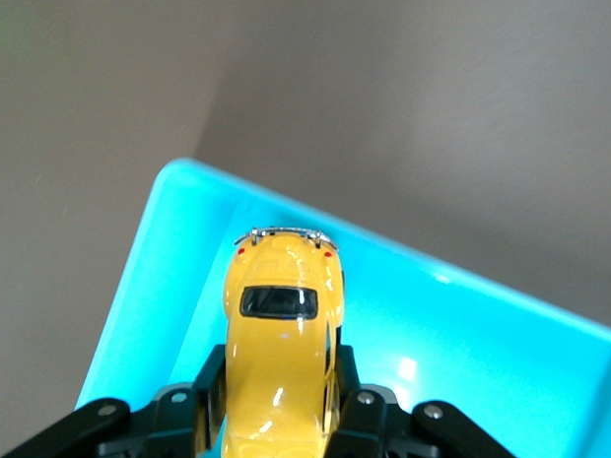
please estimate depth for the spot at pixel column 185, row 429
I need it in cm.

9.7 centimeters

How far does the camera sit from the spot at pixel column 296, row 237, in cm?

14.6 centimeters

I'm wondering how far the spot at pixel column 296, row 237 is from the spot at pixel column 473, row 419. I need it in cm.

21.9 centimeters

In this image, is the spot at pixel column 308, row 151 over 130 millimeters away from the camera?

Yes

